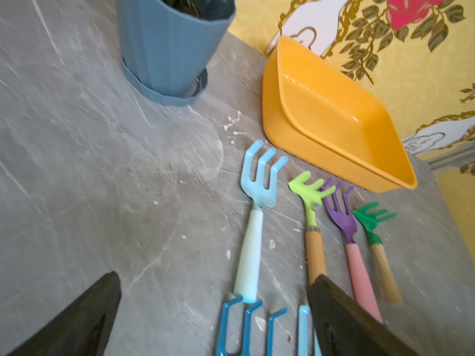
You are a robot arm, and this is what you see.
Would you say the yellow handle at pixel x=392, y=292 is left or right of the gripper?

right

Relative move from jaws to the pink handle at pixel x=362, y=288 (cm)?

right 22.5 / down 18.9 / forward 12.8

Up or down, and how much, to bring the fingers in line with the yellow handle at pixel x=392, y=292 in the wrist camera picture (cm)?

down 21.0

